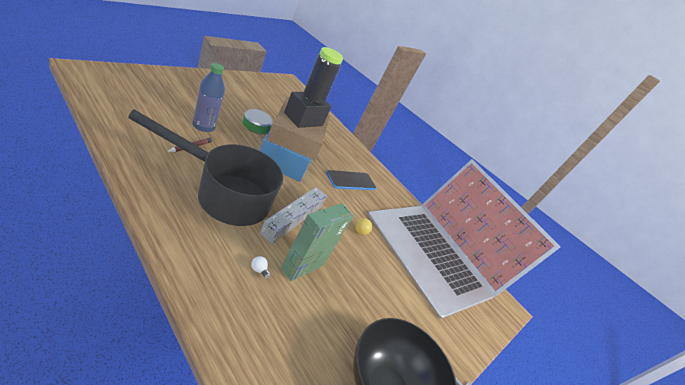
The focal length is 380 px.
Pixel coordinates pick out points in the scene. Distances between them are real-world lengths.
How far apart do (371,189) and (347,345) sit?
0.521 metres

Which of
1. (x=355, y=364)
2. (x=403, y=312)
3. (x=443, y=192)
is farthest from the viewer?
(x=443, y=192)

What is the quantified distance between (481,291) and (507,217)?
210 mm

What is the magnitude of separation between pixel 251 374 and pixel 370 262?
15.36 inches

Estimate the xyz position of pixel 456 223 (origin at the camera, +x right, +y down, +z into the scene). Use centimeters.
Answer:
(32.8, 8.9, 109.5)

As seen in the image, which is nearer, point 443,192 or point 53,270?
point 443,192

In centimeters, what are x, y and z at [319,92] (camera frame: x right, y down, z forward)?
(-5.6, -24.7, 94.1)

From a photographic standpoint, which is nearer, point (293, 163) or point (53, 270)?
point (293, 163)

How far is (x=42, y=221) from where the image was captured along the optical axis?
1409 mm

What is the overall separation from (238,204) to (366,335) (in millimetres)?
361

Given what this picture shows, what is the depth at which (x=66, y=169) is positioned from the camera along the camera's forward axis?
1618 millimetres

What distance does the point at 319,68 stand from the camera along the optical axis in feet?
2.980

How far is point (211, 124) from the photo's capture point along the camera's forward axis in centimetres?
101.4

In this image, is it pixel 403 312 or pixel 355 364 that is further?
pixel 403 312

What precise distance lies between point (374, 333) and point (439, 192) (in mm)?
559

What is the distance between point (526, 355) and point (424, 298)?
1.400 meters

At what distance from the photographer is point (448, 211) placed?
1.117 meters

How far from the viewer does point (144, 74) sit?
1.102m

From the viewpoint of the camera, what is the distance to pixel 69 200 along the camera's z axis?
1.519m

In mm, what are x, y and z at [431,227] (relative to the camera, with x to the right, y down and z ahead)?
(259, 101, 1105)

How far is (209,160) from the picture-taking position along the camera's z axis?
0.834 meters

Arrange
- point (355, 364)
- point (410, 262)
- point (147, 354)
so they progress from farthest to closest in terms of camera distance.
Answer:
point (147, 354), point (410, 262), point (355, 364)

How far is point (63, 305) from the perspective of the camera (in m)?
1.231
